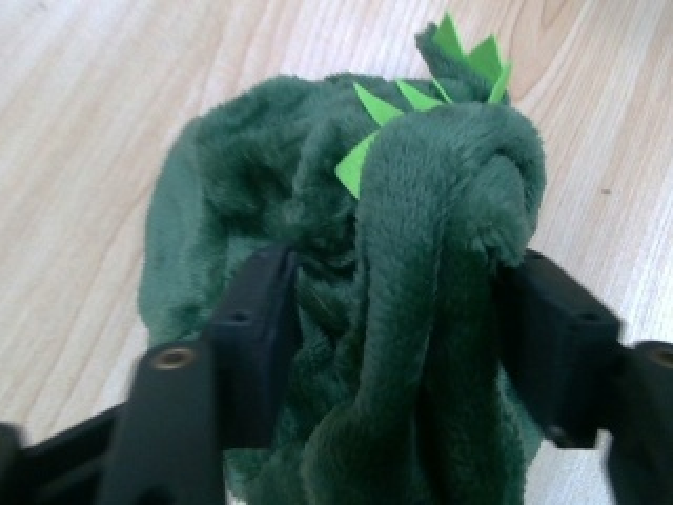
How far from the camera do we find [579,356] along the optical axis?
2.74 inches

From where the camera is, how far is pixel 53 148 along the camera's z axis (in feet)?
0.637

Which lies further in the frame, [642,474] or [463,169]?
[463,169]

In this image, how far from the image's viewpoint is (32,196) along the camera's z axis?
0.191m

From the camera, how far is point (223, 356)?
73 millimetres

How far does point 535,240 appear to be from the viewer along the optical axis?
0.602 ft

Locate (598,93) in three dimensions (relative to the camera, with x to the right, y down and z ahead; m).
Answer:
(0.114, -0.069, 0.194)

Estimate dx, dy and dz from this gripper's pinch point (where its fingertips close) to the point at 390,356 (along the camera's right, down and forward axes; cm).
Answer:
(-0.3, 1.2, -3.2)

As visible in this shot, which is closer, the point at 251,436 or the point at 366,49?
the point at 251,436

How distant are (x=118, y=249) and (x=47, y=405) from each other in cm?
6.5

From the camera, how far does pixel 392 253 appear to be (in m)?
0.080

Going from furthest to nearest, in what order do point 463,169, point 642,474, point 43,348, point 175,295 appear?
point 43,348, point 175,295, point 463,169, point 642,474

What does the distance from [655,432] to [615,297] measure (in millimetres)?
143

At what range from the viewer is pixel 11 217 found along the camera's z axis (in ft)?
0.621

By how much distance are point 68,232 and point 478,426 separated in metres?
0.176

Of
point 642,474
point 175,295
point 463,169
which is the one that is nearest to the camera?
point 642,474

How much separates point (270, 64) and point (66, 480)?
0.178 meters

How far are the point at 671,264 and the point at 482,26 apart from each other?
0.129 metres

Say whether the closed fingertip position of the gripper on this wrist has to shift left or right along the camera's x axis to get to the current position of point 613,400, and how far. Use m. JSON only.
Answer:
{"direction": "right", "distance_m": 0.031}

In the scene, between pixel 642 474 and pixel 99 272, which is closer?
pixel 642 474

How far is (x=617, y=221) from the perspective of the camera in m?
0.185

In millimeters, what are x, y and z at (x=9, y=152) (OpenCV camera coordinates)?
(-139, -43, 194)

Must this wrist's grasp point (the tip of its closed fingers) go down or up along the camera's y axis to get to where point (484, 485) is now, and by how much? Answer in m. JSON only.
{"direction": "down", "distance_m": 0.037}

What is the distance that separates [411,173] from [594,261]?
0.453ft

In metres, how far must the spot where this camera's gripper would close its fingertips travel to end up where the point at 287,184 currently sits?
0.037

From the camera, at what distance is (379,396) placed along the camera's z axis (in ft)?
0.264

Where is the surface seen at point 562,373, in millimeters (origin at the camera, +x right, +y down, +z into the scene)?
(36, 19, 71)
